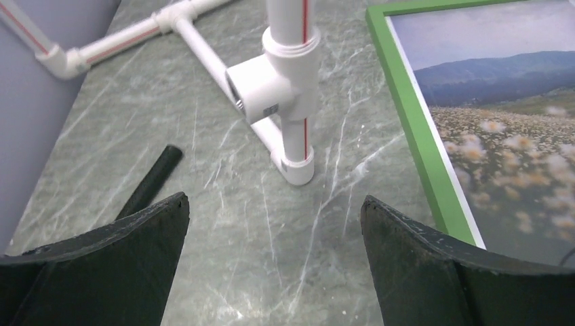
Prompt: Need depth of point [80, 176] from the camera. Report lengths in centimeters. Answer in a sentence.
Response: The distance between the lens and point [80, 176] is 35.5 centimeters.

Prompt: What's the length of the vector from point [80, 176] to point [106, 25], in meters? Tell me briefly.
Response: Straight-line distance, point [80, 176] to point [106, 25]: 0.343 meters.

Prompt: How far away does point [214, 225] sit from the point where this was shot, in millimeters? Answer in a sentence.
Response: Measured from the camera, point [214, 225] is 309 millimeters away.

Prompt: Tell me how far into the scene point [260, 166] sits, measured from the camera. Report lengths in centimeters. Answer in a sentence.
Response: Relative to the camera, point [260, 166] sits at a depth of 34.2 centimeters.

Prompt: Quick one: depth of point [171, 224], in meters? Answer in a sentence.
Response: Relative to the camera, point [171, 224] sits at a depth of 0.126 meters.

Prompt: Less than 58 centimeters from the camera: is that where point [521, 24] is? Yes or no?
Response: Yes.

